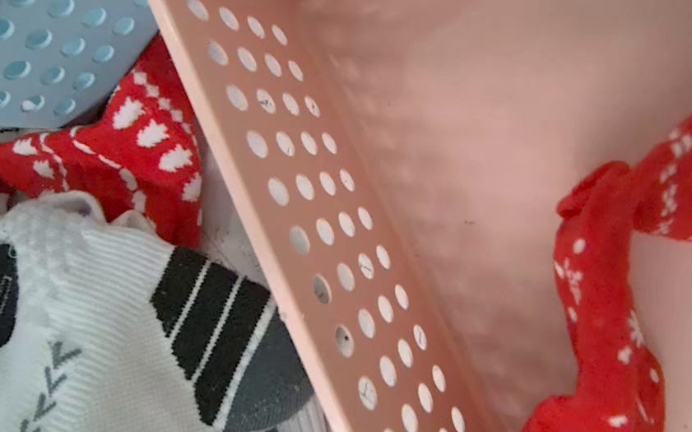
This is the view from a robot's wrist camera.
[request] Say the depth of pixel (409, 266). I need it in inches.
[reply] 8.4 in
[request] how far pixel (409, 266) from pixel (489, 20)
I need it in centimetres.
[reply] 9.1 cm
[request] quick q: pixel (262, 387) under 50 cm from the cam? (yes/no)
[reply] yes
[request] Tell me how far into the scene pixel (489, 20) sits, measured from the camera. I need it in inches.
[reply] 7.9 in
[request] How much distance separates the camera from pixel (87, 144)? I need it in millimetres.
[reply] 240 mm
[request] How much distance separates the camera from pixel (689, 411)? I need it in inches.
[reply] 7.3 in
